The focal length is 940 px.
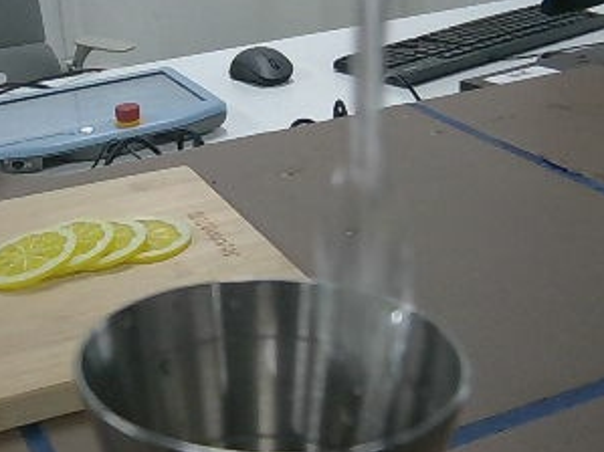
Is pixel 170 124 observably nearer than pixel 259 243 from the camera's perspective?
No

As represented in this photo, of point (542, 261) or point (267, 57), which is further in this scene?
point (267, 57)

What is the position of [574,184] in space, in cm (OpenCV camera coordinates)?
(17.9, -2.8, 64.7)

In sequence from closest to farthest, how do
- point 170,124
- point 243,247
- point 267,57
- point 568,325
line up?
point 568,325 < point 243,247 < point 170,124 < point 267,57

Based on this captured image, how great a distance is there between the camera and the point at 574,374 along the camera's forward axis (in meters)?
0.445

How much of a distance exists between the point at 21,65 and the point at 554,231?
1735 mm

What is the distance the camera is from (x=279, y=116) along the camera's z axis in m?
1.144

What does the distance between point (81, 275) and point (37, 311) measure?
4.2cm

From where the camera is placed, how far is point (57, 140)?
3.323ft

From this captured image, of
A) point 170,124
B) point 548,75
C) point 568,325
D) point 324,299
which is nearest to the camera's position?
point 324,299

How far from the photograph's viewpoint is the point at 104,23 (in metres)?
2.612

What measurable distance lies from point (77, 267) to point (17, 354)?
0.261 feet

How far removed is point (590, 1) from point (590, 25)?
0.469 metres

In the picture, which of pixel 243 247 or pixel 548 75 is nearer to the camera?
pixel 243 247

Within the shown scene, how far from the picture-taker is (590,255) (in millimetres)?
554

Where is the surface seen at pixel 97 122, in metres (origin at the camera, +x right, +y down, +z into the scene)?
(-0.232, -0.118, 1.049)

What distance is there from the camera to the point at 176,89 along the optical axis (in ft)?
3.812

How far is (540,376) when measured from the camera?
44.4 centimetres

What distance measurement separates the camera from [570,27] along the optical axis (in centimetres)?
141.0

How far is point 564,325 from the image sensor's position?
0.483 m

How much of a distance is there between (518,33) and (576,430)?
3.500 feet

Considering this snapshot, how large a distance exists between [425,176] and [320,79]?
64.2cm

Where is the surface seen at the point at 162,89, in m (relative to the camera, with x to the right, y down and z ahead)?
(-0.175, -0.171, 1.164)
